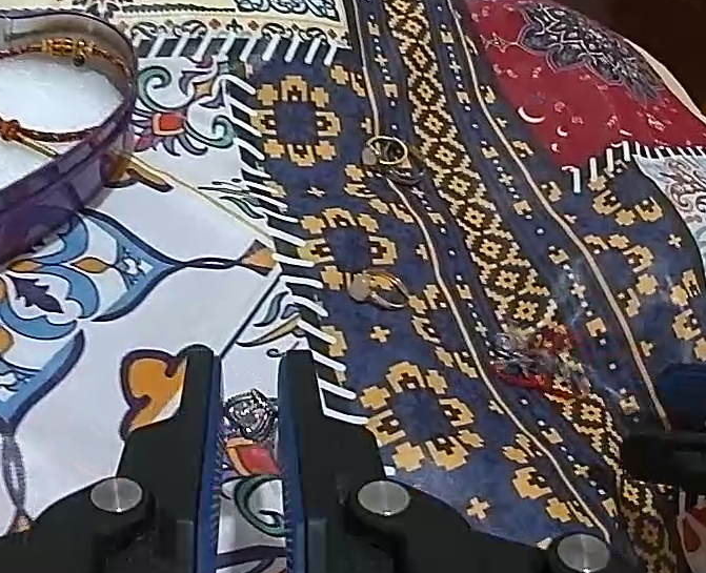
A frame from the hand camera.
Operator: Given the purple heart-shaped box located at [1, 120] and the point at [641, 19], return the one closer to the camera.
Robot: The purple heart-shaped box located at [1, 120]
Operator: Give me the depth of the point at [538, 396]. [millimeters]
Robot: 236 millimeters
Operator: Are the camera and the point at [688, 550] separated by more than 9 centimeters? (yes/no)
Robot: Yes
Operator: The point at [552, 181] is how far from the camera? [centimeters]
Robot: 29.7 centimeters
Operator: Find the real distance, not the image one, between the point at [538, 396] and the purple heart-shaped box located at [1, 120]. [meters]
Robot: 0.212 meters
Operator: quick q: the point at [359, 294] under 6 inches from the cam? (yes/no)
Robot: No
